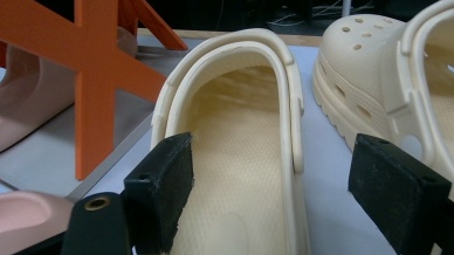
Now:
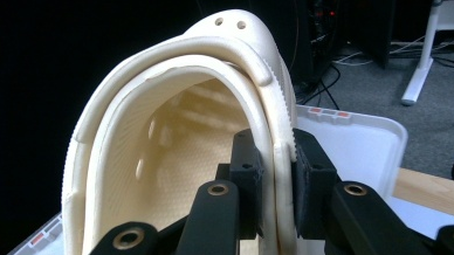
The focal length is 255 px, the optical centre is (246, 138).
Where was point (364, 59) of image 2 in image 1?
[297, 20]
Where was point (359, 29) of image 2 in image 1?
out of view
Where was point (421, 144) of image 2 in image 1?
hidden
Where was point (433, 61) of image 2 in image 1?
hidden
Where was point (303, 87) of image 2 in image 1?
hidden
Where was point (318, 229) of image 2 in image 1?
on the gripper
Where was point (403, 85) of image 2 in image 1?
hidden
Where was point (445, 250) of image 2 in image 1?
on the gripper
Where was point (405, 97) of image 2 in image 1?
hidden
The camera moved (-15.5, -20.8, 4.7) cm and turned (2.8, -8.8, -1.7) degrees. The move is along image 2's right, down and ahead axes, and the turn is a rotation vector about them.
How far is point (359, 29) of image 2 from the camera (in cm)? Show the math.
Match in image 1: out of view, so can't triangulate
Depth by eye ≈ 162.6 cm
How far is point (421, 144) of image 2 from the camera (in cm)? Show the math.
Match in image 1: hidden, so can't triangulate
Depth by eye ≈ 116.2 cm
